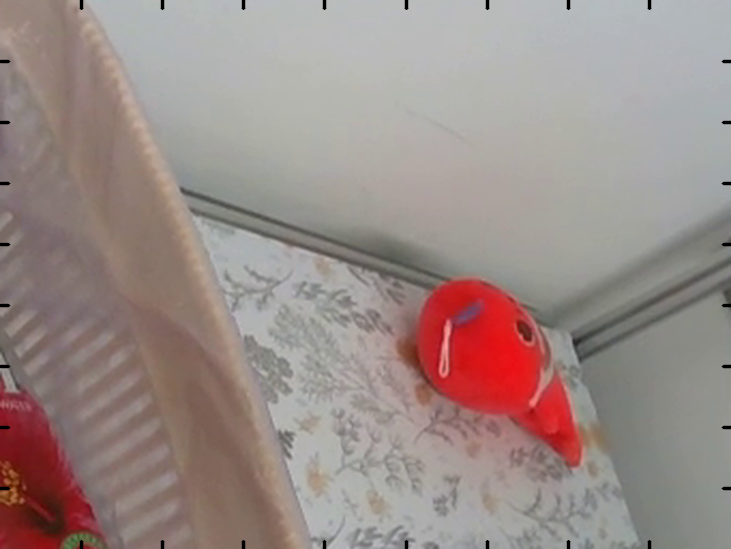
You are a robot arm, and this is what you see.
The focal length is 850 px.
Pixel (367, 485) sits 608 mm from the camera.
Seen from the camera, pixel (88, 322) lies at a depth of 181 mm.
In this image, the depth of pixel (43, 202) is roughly 184 mm.
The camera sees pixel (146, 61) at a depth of 565 mm.
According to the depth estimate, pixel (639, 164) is 806 mm from the camera.
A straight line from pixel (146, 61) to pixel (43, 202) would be 407 mm long.
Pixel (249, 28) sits 562 mm from the camera.
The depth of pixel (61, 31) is 174 mm.
